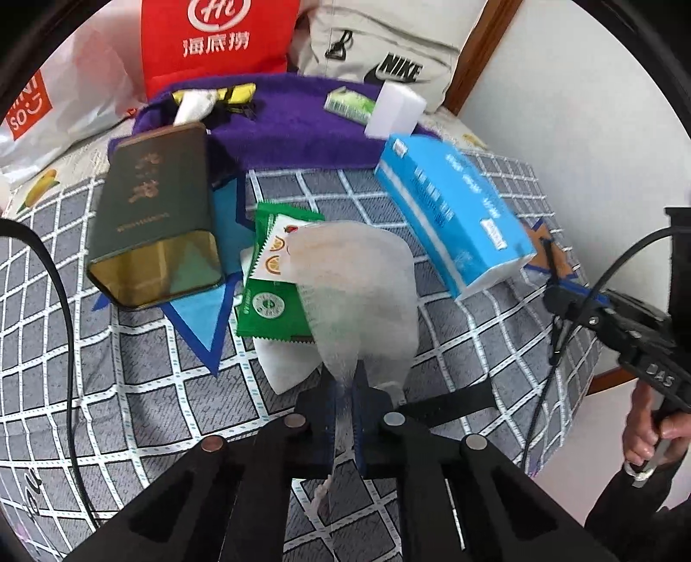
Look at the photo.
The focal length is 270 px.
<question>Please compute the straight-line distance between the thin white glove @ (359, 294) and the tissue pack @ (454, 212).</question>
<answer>As the crow flies, the thin white glove @ (359, 294) to the tissue pack @ (454, 212) is 4.3 inches.</answer>
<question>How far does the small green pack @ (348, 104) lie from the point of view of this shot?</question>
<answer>The small green pack @ (348, 104) has a depth from the camera of 11.0 inches.</answer>
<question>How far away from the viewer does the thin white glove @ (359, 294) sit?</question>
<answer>The photo places the thin white glove @ (359, 294) at a depth of 5.2 inches.</answer>
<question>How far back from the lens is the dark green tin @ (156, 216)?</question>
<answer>The estimated depth of the dark green tin @ (156, 216) from the camera is 4.2 inches.</answer>
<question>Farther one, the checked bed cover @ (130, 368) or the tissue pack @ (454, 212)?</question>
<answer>Depth comparison of the checked bed cover @ (130, 368) and the tissue pack @ (454, 212): the farther is the tissue pack.</answer>
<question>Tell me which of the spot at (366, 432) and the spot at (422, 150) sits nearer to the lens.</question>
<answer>In this photo, of the spot at (366, 432) and the spot at (422, 150), the one closer to the camera is the spot at (366, 432).</answer>
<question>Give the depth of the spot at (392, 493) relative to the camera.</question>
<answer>The camera depth at the spot at (392, 493) is 5.2 inches.</answer>
